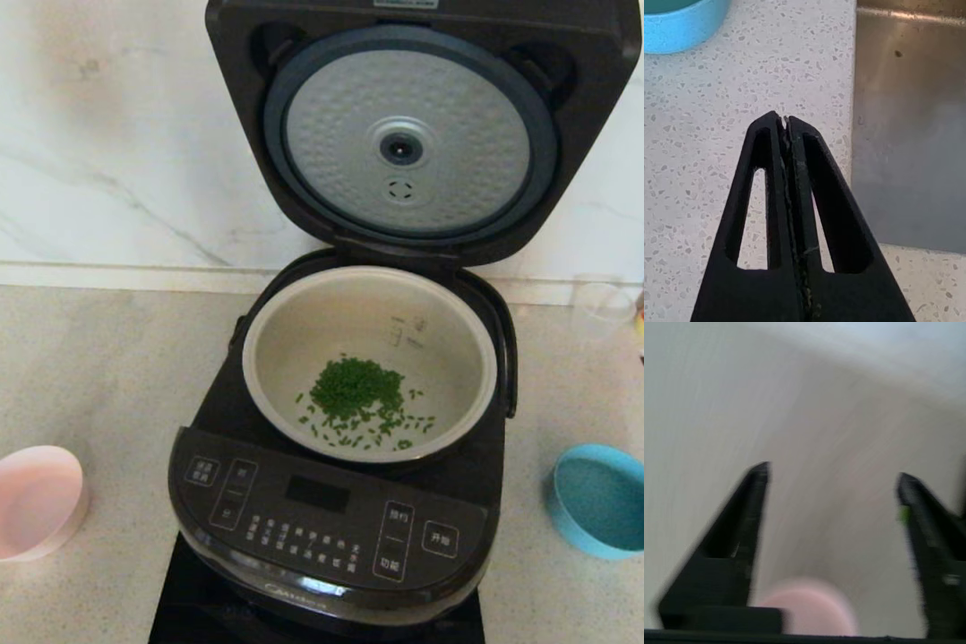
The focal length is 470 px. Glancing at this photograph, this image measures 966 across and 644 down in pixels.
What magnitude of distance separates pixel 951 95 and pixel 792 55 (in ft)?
0.672

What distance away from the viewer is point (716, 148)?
1.019 ft

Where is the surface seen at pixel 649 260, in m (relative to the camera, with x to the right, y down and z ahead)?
(-0.094, 0.060, 0.271)

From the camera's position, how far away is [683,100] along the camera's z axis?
1.056 feet

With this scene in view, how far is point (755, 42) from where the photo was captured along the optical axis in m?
0.354

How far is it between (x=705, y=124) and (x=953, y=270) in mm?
185

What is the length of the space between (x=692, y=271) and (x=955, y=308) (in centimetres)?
15.9

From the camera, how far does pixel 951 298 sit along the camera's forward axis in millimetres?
295

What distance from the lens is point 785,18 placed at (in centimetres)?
36.8

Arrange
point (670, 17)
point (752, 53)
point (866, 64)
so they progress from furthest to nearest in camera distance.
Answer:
1. point (866, 64)
2. point (752, 53)
3. point (670, 17)

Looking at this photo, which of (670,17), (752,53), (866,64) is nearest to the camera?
(670,17)

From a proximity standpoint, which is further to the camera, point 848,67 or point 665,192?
point 848,67

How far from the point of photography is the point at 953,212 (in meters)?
0.427

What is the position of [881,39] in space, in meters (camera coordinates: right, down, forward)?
(0.078, -0.130, 0.508)

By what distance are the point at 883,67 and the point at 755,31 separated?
0.587 feet

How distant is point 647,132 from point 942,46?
34.2cm

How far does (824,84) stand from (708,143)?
0.098 meters

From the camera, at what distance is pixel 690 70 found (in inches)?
13.17

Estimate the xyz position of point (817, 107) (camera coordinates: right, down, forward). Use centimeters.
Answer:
(0.7, -3.9, 33.8)

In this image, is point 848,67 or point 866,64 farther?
point 866,64

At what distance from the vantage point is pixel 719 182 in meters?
0.301

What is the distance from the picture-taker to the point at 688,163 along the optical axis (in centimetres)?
30.2

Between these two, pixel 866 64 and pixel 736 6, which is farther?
pixel 866 64
